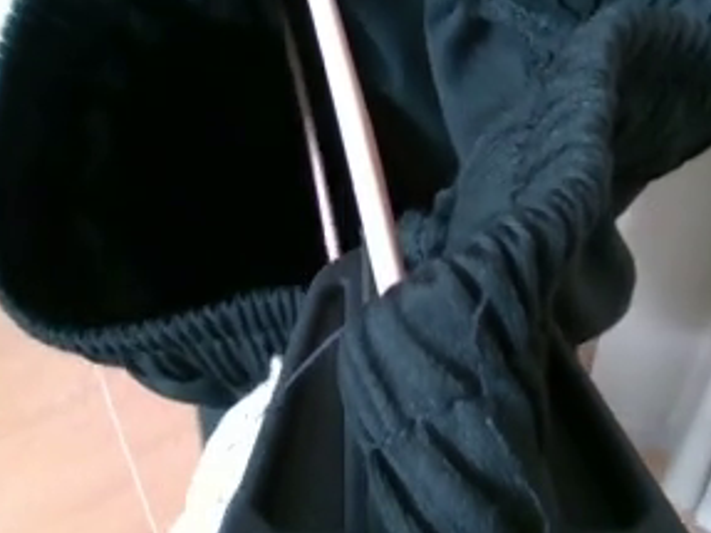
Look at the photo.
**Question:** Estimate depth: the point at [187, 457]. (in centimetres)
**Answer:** Maybe 134 centimetres.

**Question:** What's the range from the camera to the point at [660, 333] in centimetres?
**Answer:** Depth: 115 centimetres.

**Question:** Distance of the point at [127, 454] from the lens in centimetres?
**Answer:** About 135 centimetres.

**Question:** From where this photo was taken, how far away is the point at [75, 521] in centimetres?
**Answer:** About 129 centimetres from the camera.

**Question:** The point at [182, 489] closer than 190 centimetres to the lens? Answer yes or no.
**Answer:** yes

